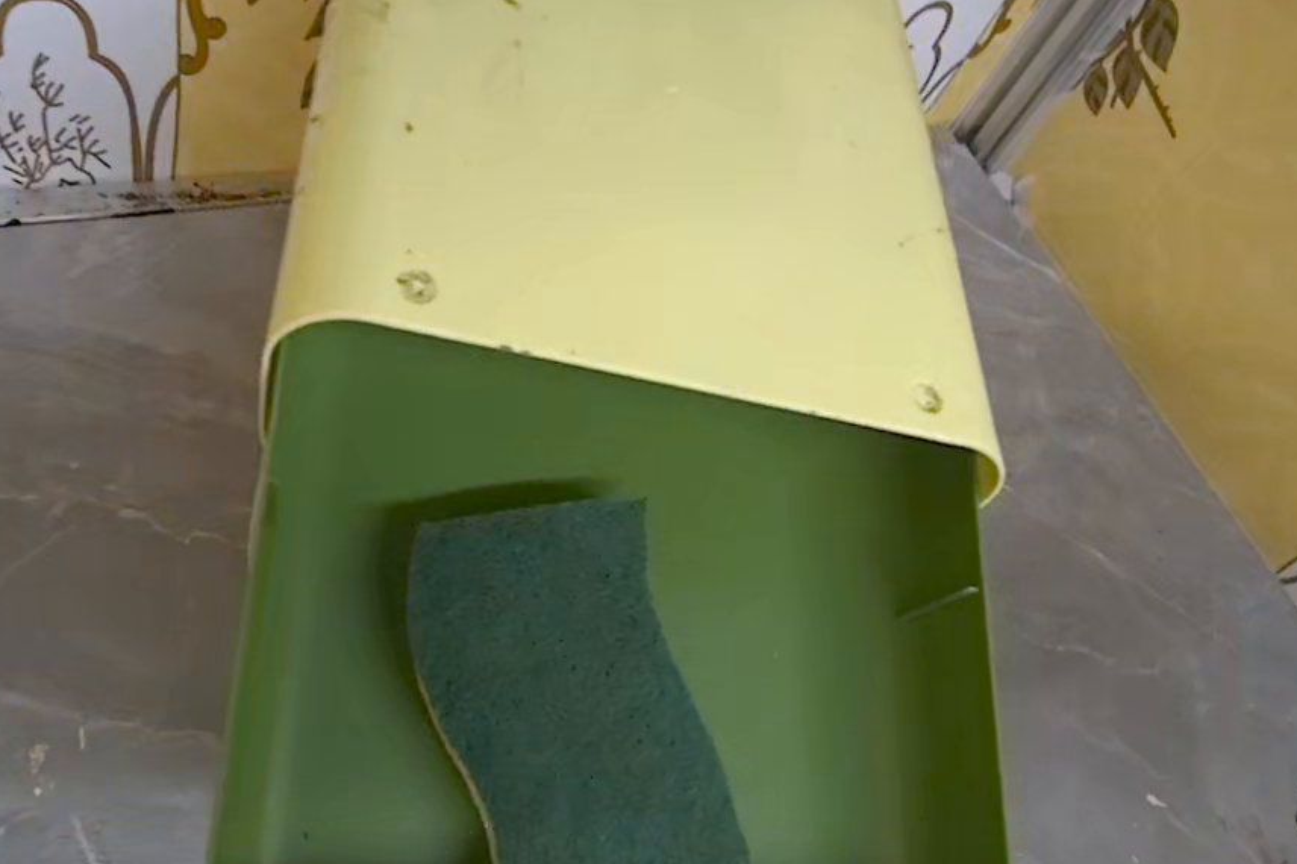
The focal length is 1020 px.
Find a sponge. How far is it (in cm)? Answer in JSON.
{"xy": [559, 702], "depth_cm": 26.2}
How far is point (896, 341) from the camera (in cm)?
27.1
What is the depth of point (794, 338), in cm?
26.1
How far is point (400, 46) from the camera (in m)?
0.272
